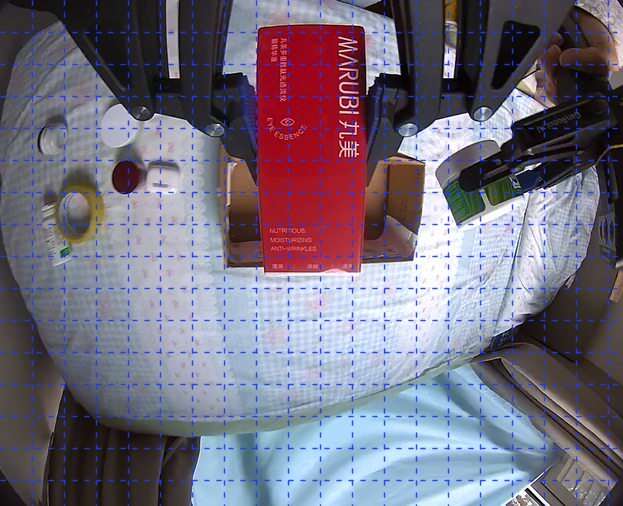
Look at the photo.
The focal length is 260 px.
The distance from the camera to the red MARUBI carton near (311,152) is 3.4 in.
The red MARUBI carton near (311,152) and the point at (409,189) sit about 14.9 in from each other.
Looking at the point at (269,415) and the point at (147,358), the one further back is the point at (269,415).
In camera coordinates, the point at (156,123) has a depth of 12.4 in.
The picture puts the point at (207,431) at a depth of 21.2 in.
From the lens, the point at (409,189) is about 16.4 in away.
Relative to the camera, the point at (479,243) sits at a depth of 24.9 in.
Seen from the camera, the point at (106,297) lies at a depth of 14.4 in.
